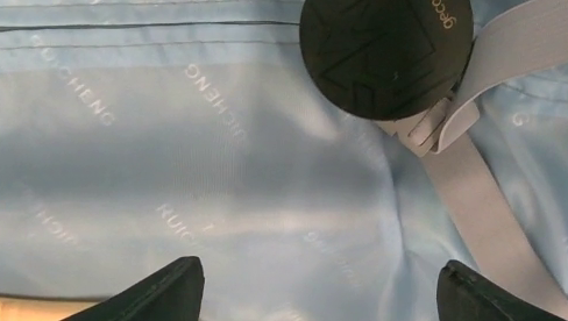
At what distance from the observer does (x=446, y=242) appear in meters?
0.208

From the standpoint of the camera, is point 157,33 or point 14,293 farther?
point 14,293

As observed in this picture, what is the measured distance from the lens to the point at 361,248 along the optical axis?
0.225 metres

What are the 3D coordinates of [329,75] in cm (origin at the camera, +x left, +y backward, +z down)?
(-1.7, -18.8, -3.1)

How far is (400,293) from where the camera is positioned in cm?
23.9

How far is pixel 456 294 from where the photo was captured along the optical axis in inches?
4.78

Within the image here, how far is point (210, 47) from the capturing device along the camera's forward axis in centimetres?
21.6

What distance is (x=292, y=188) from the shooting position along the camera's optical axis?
0.730ft

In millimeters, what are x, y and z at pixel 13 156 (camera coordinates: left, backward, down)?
(120, -234, -1)

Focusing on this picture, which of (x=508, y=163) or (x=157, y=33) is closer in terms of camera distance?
(x=508, y=163)

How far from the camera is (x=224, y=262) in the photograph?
0.791 ft

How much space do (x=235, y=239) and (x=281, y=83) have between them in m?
0.073

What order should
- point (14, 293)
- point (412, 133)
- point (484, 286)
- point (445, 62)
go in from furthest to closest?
point (14, 293)
point (412, 133)
point (445, 62)
point (484, 286)

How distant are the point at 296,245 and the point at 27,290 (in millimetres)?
145

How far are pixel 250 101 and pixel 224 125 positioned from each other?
0.051ft

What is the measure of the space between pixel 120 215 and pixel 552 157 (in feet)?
0.601

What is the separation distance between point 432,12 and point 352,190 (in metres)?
0.080

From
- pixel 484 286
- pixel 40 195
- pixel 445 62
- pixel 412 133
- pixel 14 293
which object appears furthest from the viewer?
pixel 14 293

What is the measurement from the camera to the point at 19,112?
0.759ft

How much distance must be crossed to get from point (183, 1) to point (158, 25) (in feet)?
0.046

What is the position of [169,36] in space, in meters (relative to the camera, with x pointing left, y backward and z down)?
(0.046, -0.216, -0.050)

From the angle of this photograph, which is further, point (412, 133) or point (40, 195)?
point (40, 195)

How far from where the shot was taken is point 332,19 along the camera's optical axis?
0.183 m
